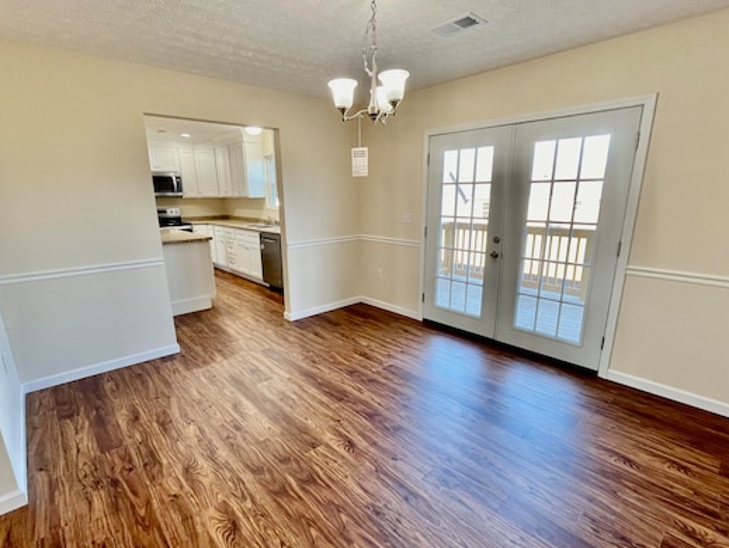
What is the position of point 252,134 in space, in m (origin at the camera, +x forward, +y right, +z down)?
(6.19, -1.83, -2.26)

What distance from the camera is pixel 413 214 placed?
410cm

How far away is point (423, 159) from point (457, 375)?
218 cm

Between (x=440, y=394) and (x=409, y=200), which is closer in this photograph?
(x=440, y=394)

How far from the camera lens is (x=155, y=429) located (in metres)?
2.34

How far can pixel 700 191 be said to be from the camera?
2.38m

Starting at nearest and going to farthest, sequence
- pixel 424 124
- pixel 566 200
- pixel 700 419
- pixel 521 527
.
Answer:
pixel 521 527 < pixel 700 419 < pixel 566 200 < pixel 424 124

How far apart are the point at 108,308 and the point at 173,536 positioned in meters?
2.13

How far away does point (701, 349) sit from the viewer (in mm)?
2475

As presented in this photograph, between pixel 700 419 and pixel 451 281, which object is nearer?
pixel 700 419

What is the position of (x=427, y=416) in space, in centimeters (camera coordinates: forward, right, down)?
(246, 42, 96)

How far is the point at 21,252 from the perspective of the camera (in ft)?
8.62

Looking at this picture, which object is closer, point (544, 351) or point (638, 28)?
point (638, 28)

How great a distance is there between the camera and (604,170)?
273 cm

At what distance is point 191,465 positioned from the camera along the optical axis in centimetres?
201

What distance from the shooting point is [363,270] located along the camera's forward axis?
16.0ft

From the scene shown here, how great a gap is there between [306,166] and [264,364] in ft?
7.09

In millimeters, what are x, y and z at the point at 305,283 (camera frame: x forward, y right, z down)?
(4361, -691, 117)

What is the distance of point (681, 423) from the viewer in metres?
2.36

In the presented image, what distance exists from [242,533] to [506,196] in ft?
9.98

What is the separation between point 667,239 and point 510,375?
56.3 inches

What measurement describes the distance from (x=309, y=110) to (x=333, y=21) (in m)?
1.79

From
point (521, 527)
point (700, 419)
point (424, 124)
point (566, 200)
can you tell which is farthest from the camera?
point (424, 124)
